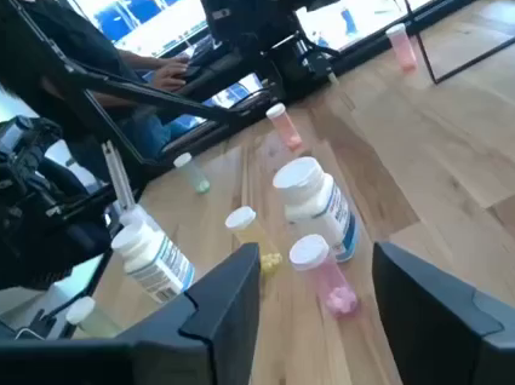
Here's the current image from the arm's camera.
gripper-frame in-plane fingertip move to the white bottle at 158,266 ... Left 13.2 centimeters and down 14.2 centimeters
